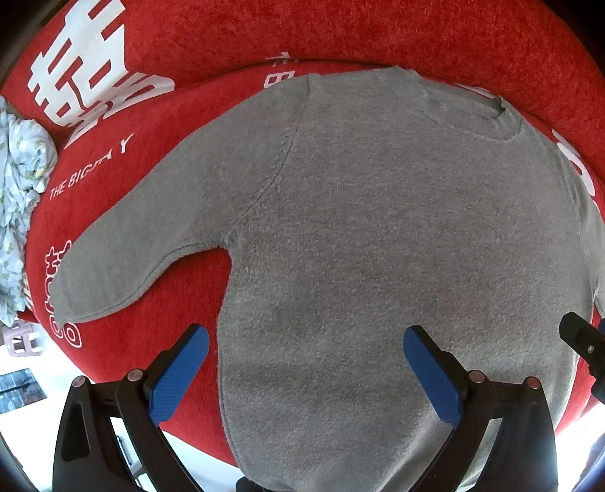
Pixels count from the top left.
The range from the camera to pixel (x=112, y=296) is 17.9 cm.
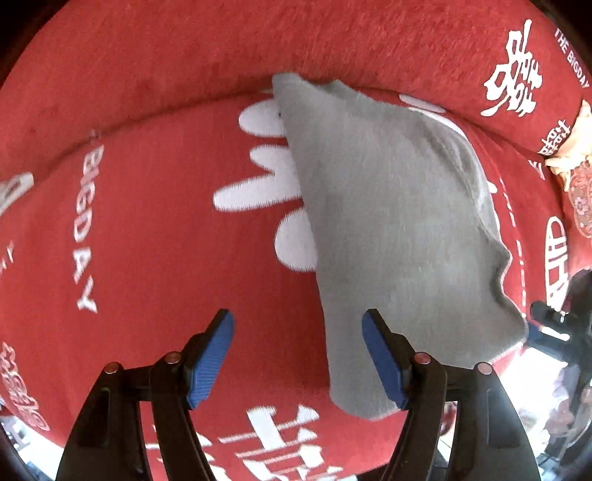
The range from the camera to pixel (x=151, y=225) is 17.6 cm.
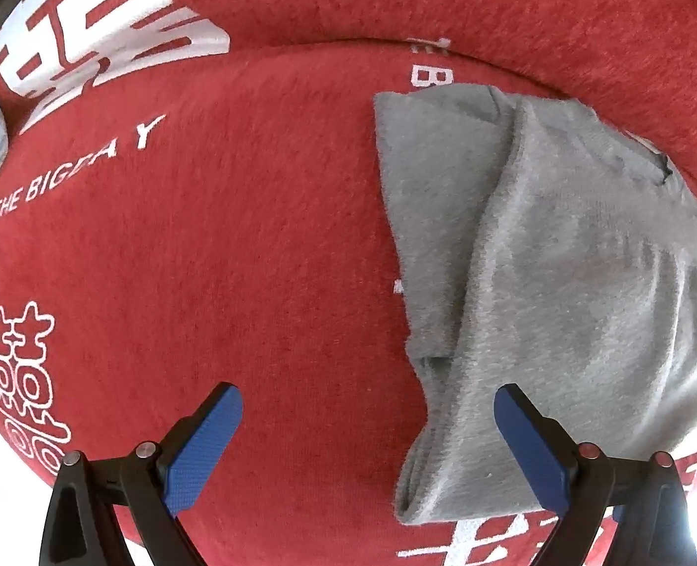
The range from the camera to pixel (x=309, y=539) is 13.1 cm.
